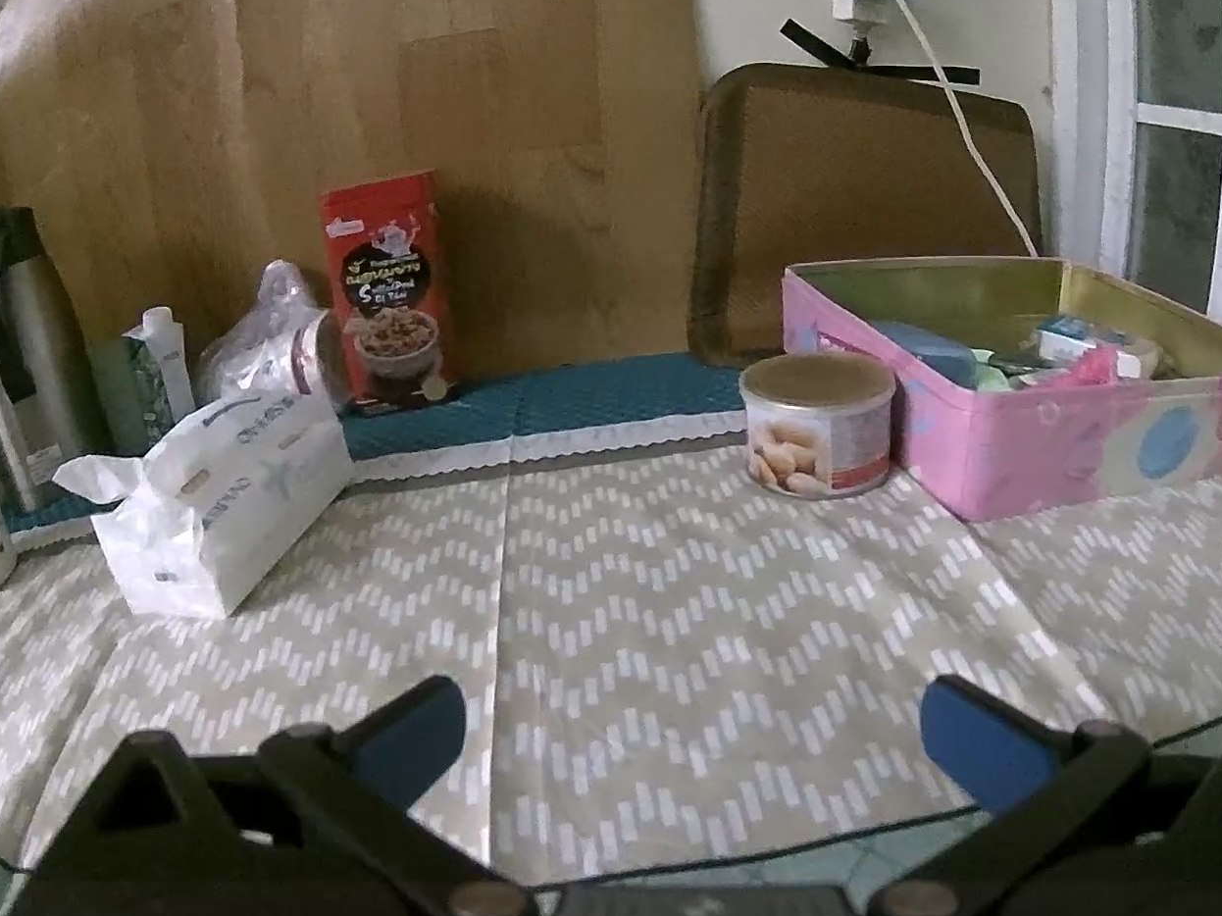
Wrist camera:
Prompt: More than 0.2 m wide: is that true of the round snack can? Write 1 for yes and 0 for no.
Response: 0

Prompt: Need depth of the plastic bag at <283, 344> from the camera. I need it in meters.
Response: 0.513 m

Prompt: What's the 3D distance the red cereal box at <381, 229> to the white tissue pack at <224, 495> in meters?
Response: 0.258 m

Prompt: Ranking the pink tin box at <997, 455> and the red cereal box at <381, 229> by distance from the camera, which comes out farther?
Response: the red cereal box

